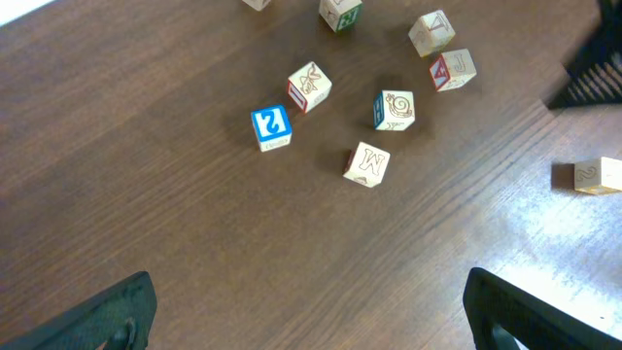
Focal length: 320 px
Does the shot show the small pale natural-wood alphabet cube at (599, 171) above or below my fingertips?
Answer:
Above.
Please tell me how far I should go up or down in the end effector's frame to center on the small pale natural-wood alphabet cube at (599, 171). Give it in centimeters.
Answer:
Down: 6.2 cm.
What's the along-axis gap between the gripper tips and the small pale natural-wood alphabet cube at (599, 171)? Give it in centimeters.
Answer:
Roughly 21.3 cm.
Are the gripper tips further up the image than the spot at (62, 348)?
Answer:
Yes.
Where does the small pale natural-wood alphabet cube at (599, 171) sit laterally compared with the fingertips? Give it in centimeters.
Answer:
Right: 28.9 cm.
